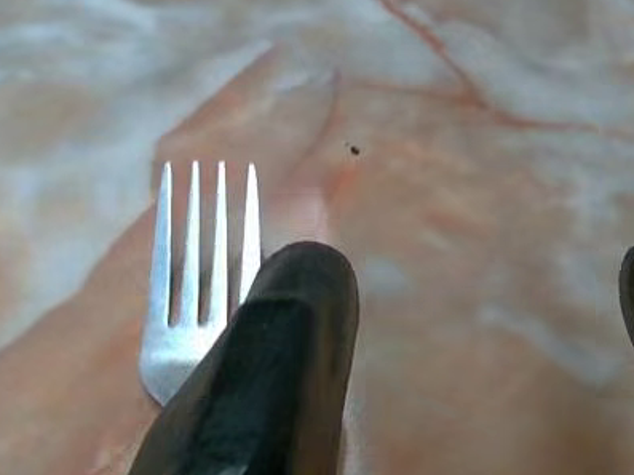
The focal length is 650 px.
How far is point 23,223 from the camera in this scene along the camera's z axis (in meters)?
0.156

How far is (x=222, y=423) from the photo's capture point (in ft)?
0.199

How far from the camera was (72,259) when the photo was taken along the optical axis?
149 millimetres

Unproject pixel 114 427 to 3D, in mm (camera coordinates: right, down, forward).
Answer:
(-38, 36, 125)

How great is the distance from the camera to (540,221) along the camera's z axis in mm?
162

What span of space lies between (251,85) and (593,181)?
101 millimetres

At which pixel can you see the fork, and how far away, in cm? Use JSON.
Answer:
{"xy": [174, 351], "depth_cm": 13.3}

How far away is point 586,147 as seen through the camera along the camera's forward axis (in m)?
0.181

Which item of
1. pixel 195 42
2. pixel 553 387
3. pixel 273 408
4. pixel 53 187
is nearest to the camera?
pixel 273 408

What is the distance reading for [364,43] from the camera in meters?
0.206

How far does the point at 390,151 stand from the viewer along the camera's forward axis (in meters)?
0.176

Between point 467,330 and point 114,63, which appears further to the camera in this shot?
point 114,63

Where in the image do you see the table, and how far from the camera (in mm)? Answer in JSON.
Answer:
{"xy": [553, 80], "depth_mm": 200}

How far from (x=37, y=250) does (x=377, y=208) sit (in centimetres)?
7.9

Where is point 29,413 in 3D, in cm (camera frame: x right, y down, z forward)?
(-5.4, 3.3, 12.6)

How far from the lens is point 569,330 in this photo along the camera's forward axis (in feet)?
0.464

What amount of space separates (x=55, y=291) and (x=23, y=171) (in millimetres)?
39

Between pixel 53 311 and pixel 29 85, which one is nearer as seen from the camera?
pixel 53 311

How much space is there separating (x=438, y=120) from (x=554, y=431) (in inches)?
3.73
